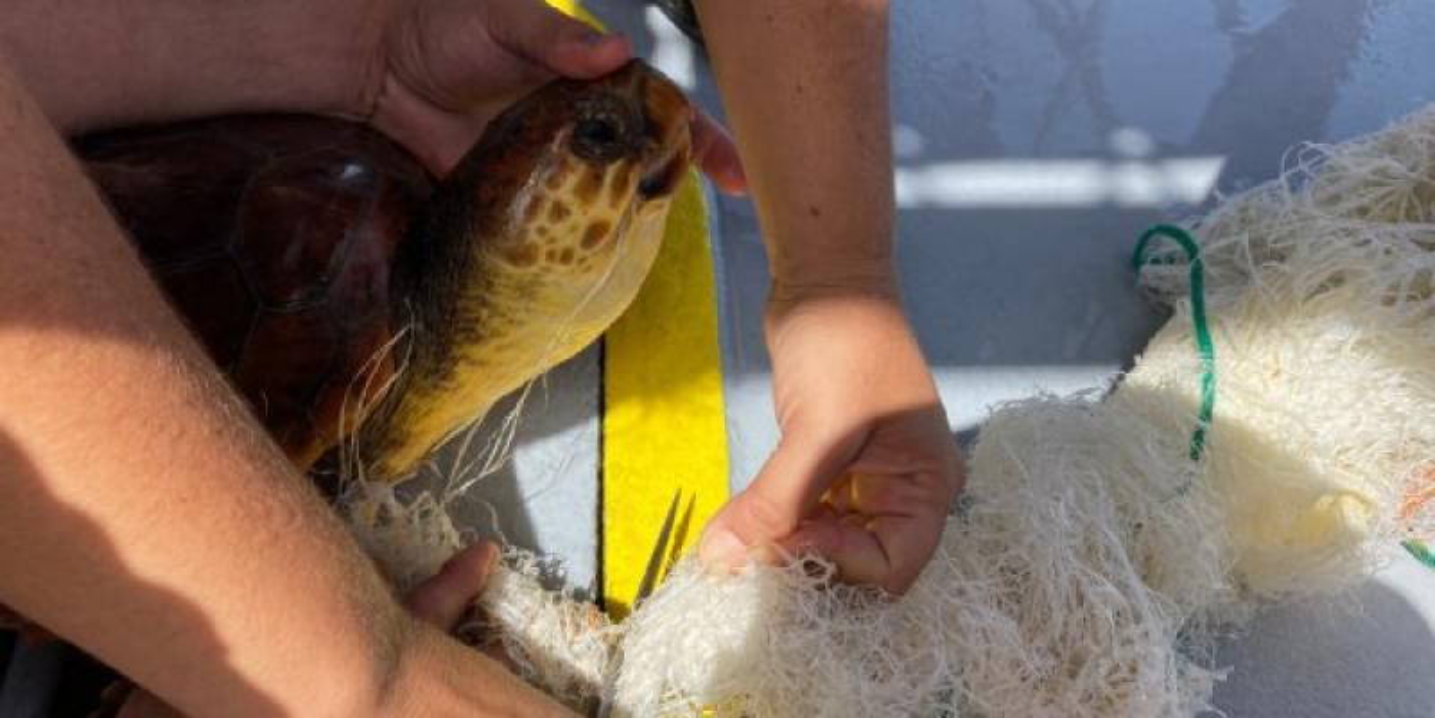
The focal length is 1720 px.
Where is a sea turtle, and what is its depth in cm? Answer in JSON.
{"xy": [399, 255], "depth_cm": 92.9}
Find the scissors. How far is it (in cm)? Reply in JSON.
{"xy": [666, 544], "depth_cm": 95.1}
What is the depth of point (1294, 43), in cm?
118.6
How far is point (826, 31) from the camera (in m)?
0.815
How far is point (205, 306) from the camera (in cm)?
85.3
